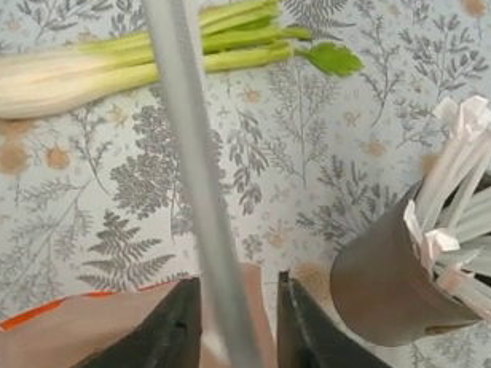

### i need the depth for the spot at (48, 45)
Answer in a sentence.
Relative to the camera, the spot at (48, 45) sits at a depth of 59.2 cm.

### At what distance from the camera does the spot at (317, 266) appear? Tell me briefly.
The spot at (317, 266) sits 55.9 cm from the camera.

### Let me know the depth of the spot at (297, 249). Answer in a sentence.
The spot at (297, 249) appears at a camera distance of 56.2 cm.

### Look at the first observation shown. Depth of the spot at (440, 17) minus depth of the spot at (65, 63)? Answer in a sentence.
The spot at (440, 17) is farther from the camera than the spot at (65, 63) by 16.1 cm.

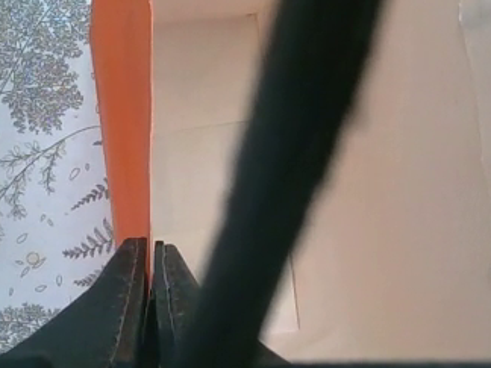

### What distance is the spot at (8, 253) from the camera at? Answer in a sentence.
The estimated depth of the spot at (8, 253) from the camera is 35.1 cm.

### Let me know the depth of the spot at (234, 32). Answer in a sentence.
From where the picture was taken, the spot at (234, 32) is about 38.8 cm away.

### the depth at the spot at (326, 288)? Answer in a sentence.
In this image, the depth of the spot at (326, 288) is roughly 38.8 cm.

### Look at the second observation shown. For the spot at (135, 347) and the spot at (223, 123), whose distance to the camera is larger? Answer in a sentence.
Of the spot at (135, 347) and the spot at (223, 123), the one sitting further away is the spot at (223, 123).

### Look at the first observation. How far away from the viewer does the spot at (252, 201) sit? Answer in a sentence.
From where the picture was taken, the spot at (252, 201) is about 57.1 cm away.

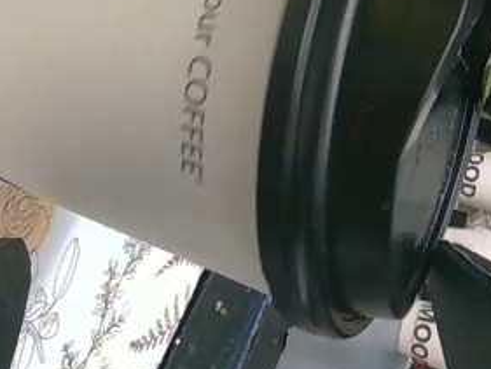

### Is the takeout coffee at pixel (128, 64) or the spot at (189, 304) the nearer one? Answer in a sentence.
From the camera's viewpoint, the closer of the takeout coffee at pixel (128, 64) and the spot at (189, 304) is the takeout coffee at pixel (128, 64).

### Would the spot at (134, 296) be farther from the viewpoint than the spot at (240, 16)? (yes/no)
Yes

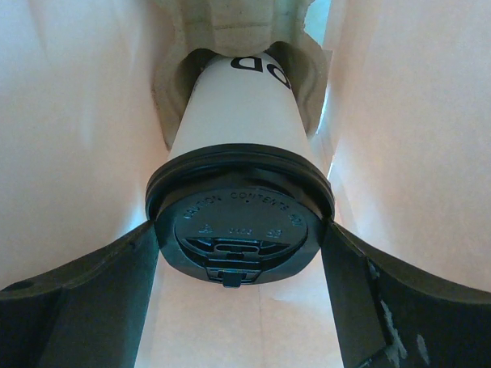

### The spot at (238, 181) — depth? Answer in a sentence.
The spot at (238, 181) appears at a camera distance of 11.9 cm.

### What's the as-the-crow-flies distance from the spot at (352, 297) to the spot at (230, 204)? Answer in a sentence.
The spot at (230, 204) lies at a distance from the spot at (352, 297) of about 5.5 cm.

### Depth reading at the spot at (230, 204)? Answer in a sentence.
From the viewpoint of this photo, the spot at (230, 204) is 12.5 cm away.

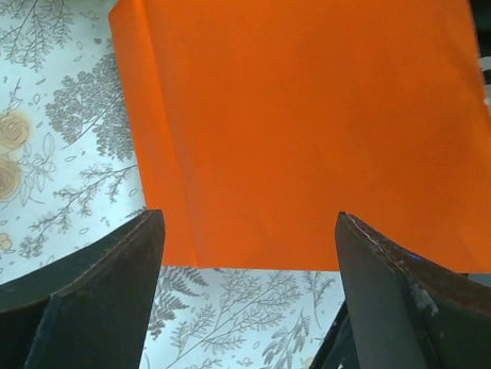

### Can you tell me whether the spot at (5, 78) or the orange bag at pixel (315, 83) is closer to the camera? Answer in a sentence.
Between the spot at (5, 78) and the orange bag at pixel (315, 83), the one that comes first in depth is the orange bag at pixel (315, 83).

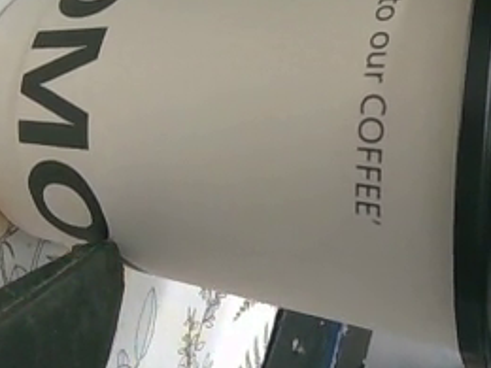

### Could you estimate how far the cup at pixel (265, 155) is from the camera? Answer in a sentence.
From the viewpoint of this photo, the cup at pixel (265, 155) is 11.6 cm away.

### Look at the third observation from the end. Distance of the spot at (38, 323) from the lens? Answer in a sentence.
The camera sees the spot at (38, 323) at a depth of 6.0 cm.

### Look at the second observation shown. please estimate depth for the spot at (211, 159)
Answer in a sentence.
The spot at (211, 159) lies at roughly 38.1 cm from the camera.

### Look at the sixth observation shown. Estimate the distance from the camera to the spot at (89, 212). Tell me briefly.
The spot at (89, 212) sits 14.6 cm from the camera.

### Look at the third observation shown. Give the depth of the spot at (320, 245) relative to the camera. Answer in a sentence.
The distance between the camera and the spot at (320, 245) comes out to 10.3 cm.

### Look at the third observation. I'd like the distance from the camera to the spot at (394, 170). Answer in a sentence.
In camera coordinates, the spot at (394, 170) has a depth of 9.8 cm.

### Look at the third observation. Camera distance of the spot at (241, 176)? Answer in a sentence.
The range from the camera to the spot at (241, 176) is 10.2 cm.

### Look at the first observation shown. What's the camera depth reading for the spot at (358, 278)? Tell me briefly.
The spot at (358, 278) sits 50.0 cm from the camera.

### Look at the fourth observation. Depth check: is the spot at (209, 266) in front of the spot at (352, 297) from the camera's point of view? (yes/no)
No

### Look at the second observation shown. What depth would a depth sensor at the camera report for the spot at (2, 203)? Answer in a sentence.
Looking through the camera, the spot at (2, 203) is about 35.1 cm away.

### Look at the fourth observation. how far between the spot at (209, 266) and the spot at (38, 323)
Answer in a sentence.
The spot at (209, 266) and the spot at (38, 323) sit about 9.4 cm from each other.

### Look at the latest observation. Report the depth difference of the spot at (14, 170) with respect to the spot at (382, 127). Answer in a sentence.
Behind the spot at (382, 127), at a greater camera distance, sits the spot at (14, 170), by 4.8 cm.

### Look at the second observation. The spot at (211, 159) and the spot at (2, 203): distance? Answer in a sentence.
The real-world distance between the spot at (211, 159) and the spot at (2, 203) is approximately 13.4 cm.

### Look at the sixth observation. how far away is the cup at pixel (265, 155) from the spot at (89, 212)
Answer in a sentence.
The distance separating the spot at (89, 212) and the cup at pixel (265, 155) is roughly 4.5 cm.

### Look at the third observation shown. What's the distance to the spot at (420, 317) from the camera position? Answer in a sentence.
The spot at (420, 317) has a depth from the camera of 74.3 cm.

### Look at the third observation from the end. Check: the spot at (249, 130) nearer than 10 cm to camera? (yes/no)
No

